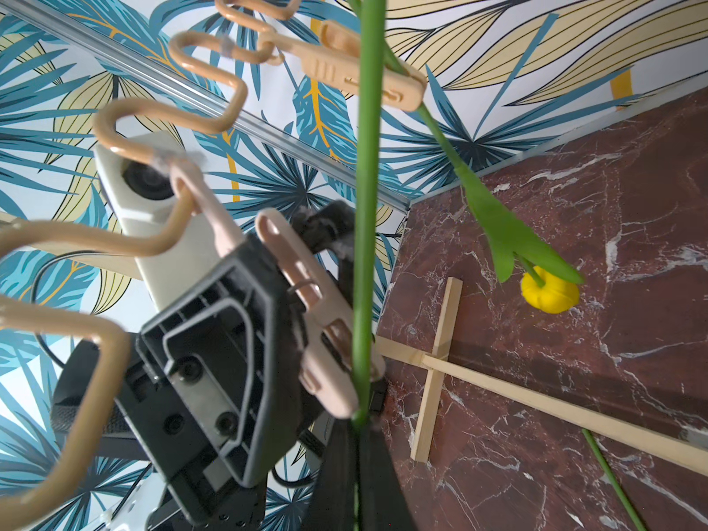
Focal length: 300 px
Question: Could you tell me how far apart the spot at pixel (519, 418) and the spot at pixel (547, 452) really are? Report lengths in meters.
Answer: It's about 0.041 m.

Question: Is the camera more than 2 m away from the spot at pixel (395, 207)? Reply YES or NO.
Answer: NO.

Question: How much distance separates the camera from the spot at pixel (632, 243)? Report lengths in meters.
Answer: It's about 0.310 m away.

